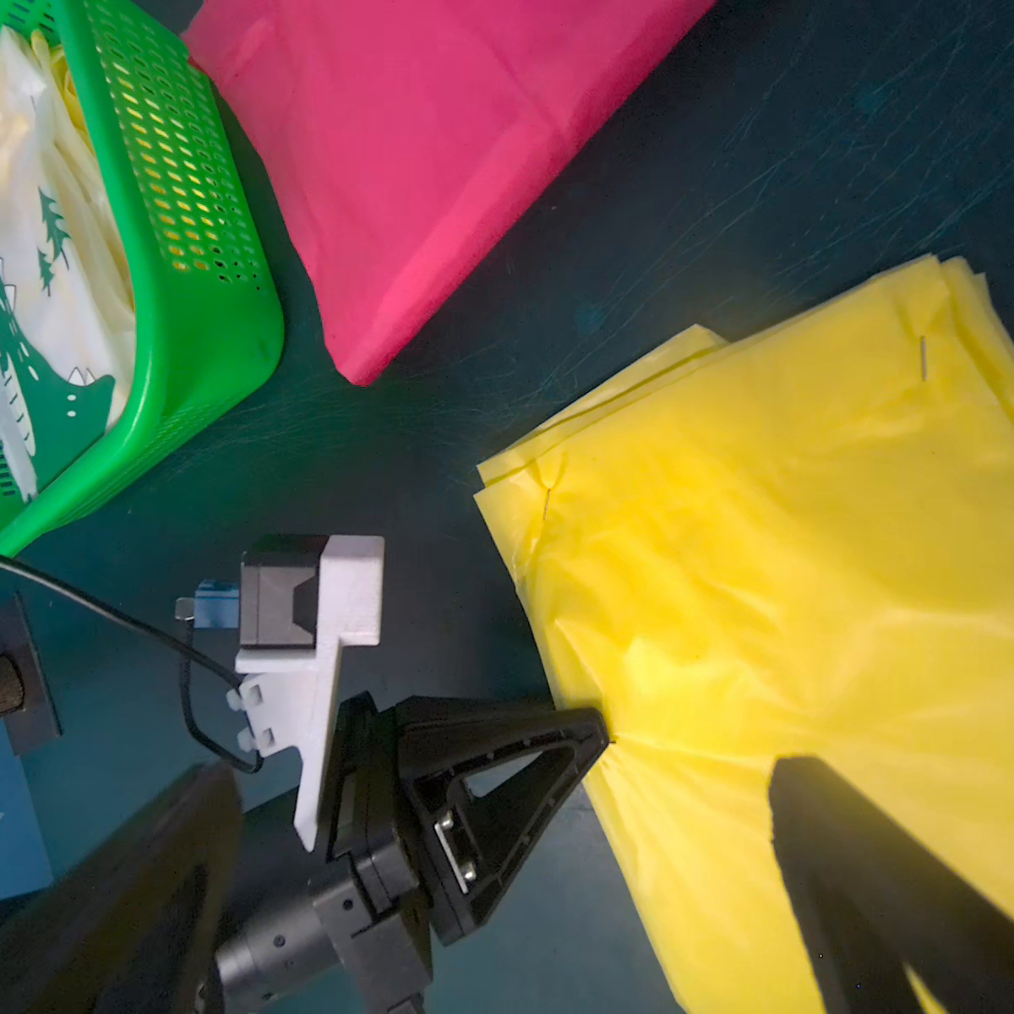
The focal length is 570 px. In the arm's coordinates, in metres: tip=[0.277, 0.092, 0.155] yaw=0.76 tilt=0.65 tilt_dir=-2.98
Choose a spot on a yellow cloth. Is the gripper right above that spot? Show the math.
Yellow cloth: at (821, 547)
Spot straight below the gripper: (694, 592)
Error right in the image: about 0.041 m
Error up in the image: about 0.022 m
Image right, in the arm's axes = (cos(yaw), sin(yaw)) = (cos(0.76), sin(0.76)) = (0.725, 0.689)
Image up, in the arm's axes = (-sin(yaw), cos(yaw)) = (-0.689, 0.725)
Move = error right * image right + error up * image up = 0.041 * (0.725, 0.689) + 0.022 * (-0.689, 0.725) = (0.015, 0.044) m
Target = tip + move = (0.277, 0.092) + (0.015, 0.044) = (0.292, 0.136) m
Length of the move = sqrt(0.015^2 + 0.044^2) = 0.046 m
Lined up (within 0.02 m)? 0.046 >= 0.02, so no
